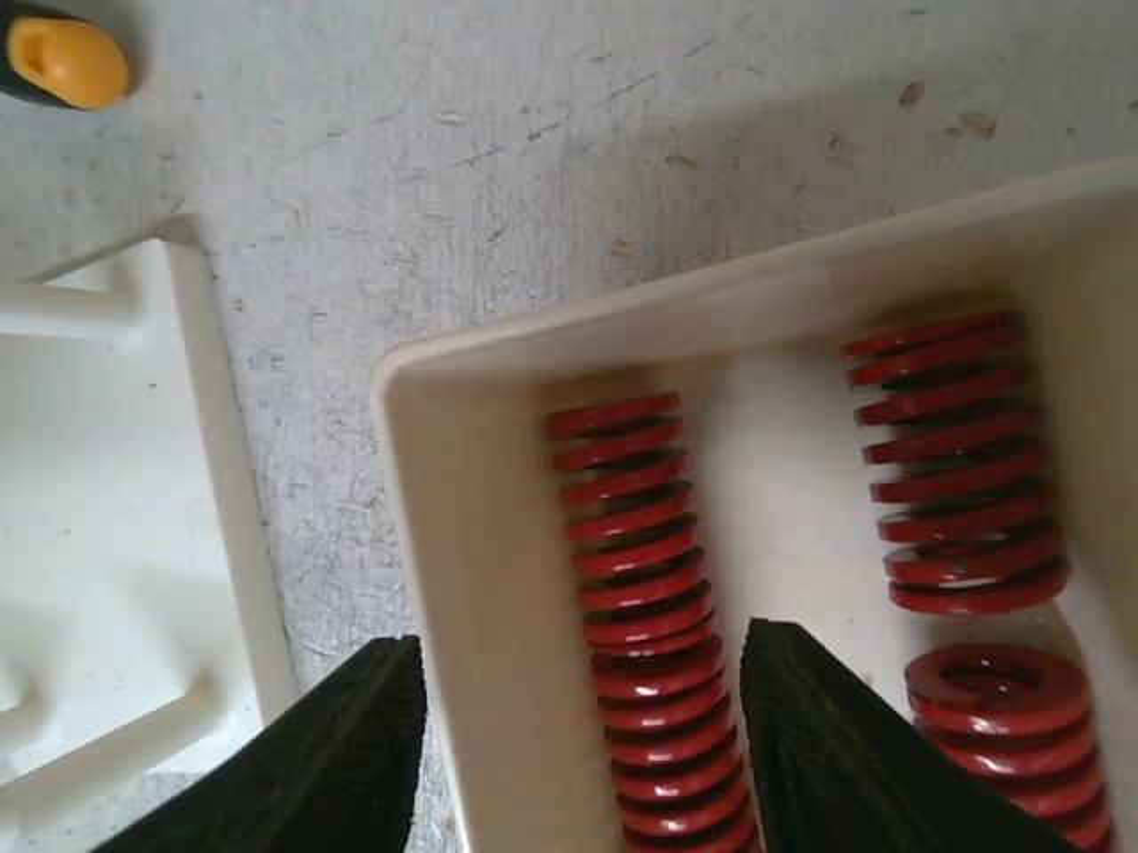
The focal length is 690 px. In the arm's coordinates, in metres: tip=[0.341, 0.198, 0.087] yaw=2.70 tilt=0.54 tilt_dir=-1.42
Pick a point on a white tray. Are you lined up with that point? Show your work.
White tray: pixel (516, 629)
Going straight down, the gripper lands at: (642, 584)
Gap right in the image ≈ -0.020 m
Gap up in the image ≈ -0.006 m
Image right, in the arm's axes = (cos(yaw), sin(yaw)) = (cos(2.70), sin(2.70)) = (-0.904, 0.427)
Image up, in the arm's axes = (-sin(yaw), cos(yaw)) = (-0.427, -0.904)
Move = gap right · image right + gap up · image up = -0.020 · (-0.904, 0.427) + (-0.006) · (-0.427, -0.904) = (0.021, -0.003) m
New position = tip + move = (0.341, 0.198) + (0.021, -0.003) = (0.362, 0.195) m
Length of the move = √(0.021² + (-0.003)²) = 0.021 m
Lined up (within 0.02 m)? 0.021 ≥ 0.02, so no
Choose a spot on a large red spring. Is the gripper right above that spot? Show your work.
Large red spring: pixel (678, 768)
Going straight down, the gripper lands at: (642, 584)
Gap right in the image ≈ 0.007 m
Gap up in the image ≈ -0.038 m
Image right, in the arm's axes = (cos(yaw), sin(yaw)) = (cos(2.70), sin(2.70)) = (-0.904, 0.427)
Image up, in the arm's axes = (-sin(yaw), cos(yaw)) = (-0.427, -0.904)
Move = gap right · image right + gap up · image up = 0.007 · (-0.904, 0.427) + (-0.038) · (-0.427, -0.904) = (0.010, 0.037) m
New position = tip + move = (0.341, 0.198) + (0.010, 0.037) = (0.351, 0.235) m
Length of the move = √(0.010² + 0.037²) = 0.038 m
Lined up (within 0.02 m)? 0.038 ≥ 0.02, so no
